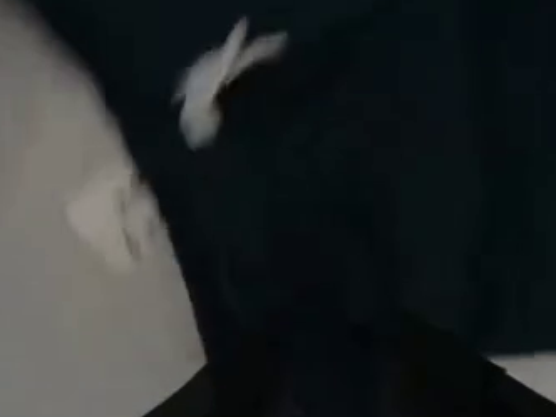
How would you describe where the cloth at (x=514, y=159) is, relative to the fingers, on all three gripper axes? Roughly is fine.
right by 7 cm, up by 1 cm, forward by 11 cm
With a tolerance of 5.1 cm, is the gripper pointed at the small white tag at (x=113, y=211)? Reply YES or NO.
NO
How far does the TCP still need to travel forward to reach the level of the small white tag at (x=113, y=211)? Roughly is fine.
11 cm
